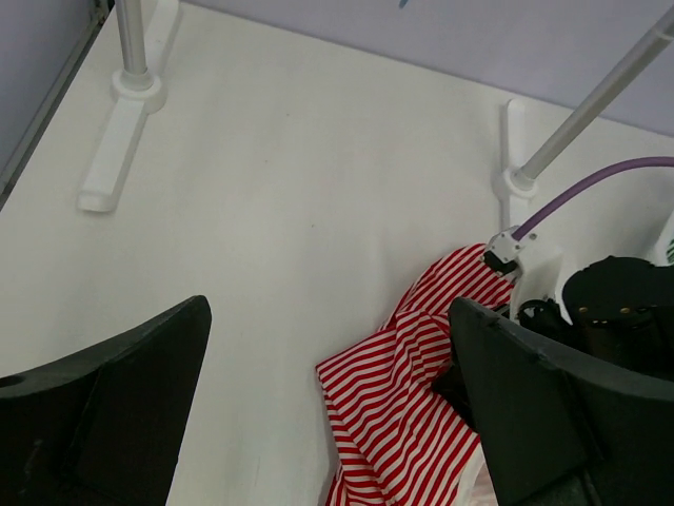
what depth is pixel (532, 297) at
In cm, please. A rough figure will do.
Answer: 33 cm.
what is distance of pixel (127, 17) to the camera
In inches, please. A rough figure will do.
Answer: 16 in.
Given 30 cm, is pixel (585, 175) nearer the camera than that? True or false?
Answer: False.
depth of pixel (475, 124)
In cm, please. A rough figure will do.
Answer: 66 cm.
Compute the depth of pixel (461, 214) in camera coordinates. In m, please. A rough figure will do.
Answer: 0.56 m.
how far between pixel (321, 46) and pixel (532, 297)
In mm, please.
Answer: 524 mm.
